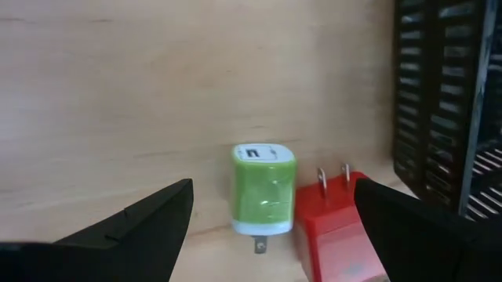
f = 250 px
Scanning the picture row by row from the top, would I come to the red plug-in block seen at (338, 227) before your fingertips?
No.
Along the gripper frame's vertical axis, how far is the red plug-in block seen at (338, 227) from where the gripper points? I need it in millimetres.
Down by 25 mm.
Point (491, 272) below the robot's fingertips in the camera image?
Yes.
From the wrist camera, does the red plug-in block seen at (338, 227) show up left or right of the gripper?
Right.
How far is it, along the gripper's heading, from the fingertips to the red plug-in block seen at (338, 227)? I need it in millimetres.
5 mm.
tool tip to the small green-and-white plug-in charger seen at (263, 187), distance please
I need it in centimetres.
0.8 cm.
